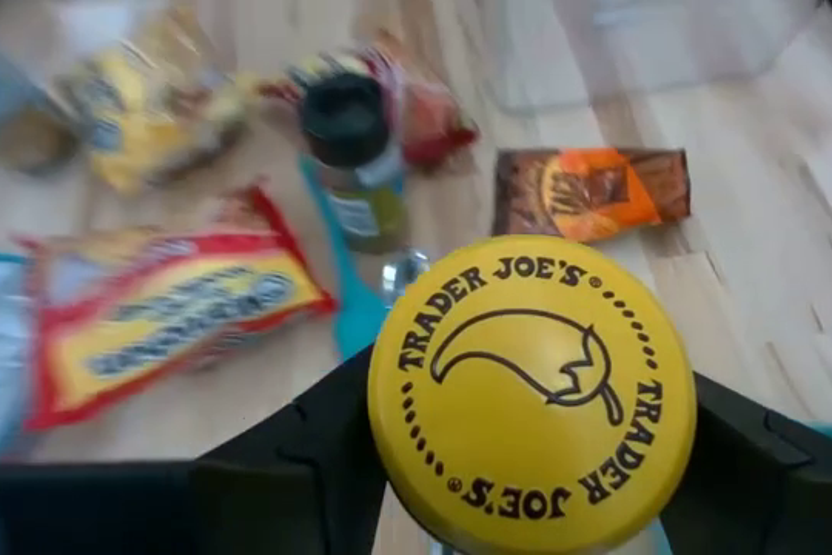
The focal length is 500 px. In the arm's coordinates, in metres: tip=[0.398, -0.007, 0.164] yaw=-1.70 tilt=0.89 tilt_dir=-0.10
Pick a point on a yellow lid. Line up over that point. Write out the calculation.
Yellow lid: pixel (435, 461)
Where the gripper would land: (515, 364)
Gap right in the picture: about -0.014 m
Gap up in the picture: about -0.026 m
Picture right, in the arm's axes = (cos(yaw), sin(yaw)) = (cos(-1.70), sin(-1.70)) = (-0.129, -0.992)
Picture up, in the arm's axes = (-sin(yaw), cos(yaw)) = (0.992, -0.129)
Move = gap right * picture right + gap up * picture up = -0.014 * (-0.129, -0.992) + (-0.026) * (0.992, -0.129) = (-0.024, 0.017) m
New position = tip + move = (0.398, -0.007) + (-0.024, 0.017) = (0.374, 0.010) m
Length of the move = sqrt((-0.024)^2 + 0.017^2) = 0.029 m
Lined up to begin with (within 0.02 m)? 0.029 >= 0.02, so no
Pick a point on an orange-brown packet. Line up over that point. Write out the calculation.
Orange-brown packet: pixel (592, 188)
Where the gripper would land: (515, 364)
Gap right in the picture: about 0.067 m
Gap up in the picture: about 0.177 m
Picture right, in the arm's axes = (cos(yaw), sin(yaw)) = (cos(-1.70), sin(-1.70)) = (-0.129, -0.992)
Picture up, in the arm's axes = (-sin(yaw), cos(yaw)) = (0.992, -0.129)
Move = gap right * picture right + gap up * picture up = 0.067 * (-0.129, -0.992) + 0.177 * (0.992, -0.129) = (0.167, -0.089) m
New position = tip + move = (0.398, -0.007) + (0.167, -0.089) = (0.565, -0.096) m
Length of the move = sqrt(0.167^2 + (-0.089)^2) = 0.189 m
Lined up to begin with (within 0.02 m)? 0.189 >= 0.02, so no
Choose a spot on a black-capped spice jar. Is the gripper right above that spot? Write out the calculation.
Black-capped spice jar: pixel (352, 147)
Where the gripper would land: (515, 364)
Gap right in the picture: about -0.067 m
Gap up in the picture: about 0.134 m
Picture right, in the arm's axes = (cos(yaw), sin(yaw)) = (cos(-1.70), sin(-1.70)) = (-0.129, -0.992)
Picture up, in the arm's axes = (-sin(yaw), cos(yaw)) = (0.992, -0.129)
Move = gap right * picture right + gap up * picture up = -0.067 * (-0.129, -0.992) + 0.134 * (0.992, -0.129) = (0.142, 0.049) m
New position = tip + move = (0.398, -0.007) + (0.142, 0.049) = (0.540, 0.042) m
Length of the move = sqrt(0.142^2 + 0.049^2) = 0.150 m
Lined up (within 0.02 m)? 0.150 >= 0.02, so no
